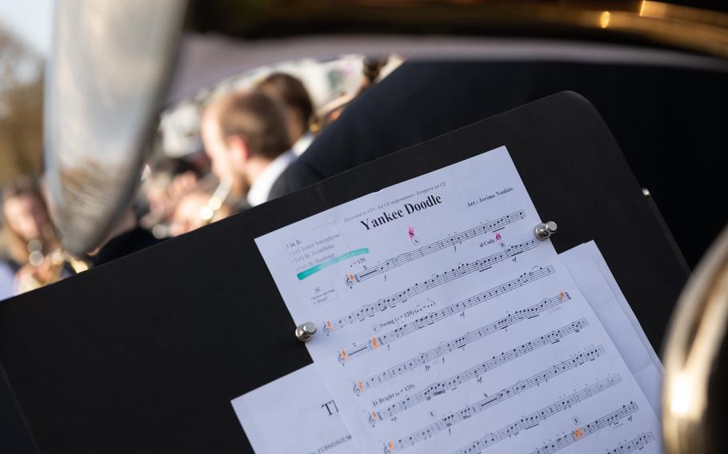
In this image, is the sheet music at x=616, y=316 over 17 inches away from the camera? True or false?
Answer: True
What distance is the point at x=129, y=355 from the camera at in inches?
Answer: Close to 32.8 inches.
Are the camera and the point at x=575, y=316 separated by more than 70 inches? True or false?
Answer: False
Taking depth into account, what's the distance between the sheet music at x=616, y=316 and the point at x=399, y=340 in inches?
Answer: Somewhere around 7.2 inches.
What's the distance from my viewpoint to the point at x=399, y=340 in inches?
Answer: Roughly 34.9 inches.
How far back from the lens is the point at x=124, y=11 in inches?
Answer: I'd estimate 20.5 inches.
